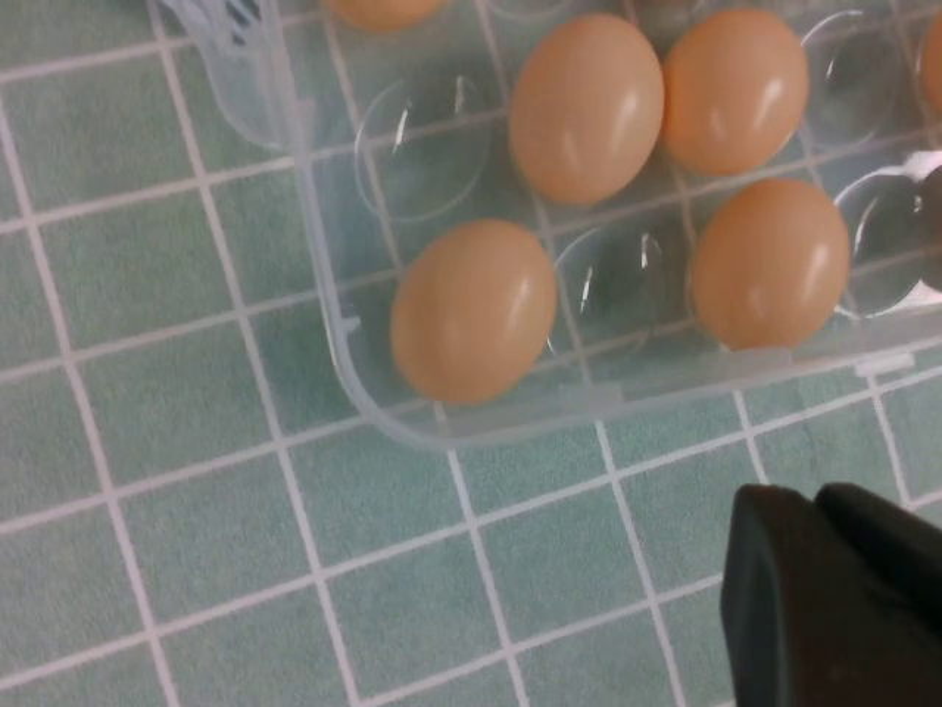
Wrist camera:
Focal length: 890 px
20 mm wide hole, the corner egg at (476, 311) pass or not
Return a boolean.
False
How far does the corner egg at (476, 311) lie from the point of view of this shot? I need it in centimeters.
23.8
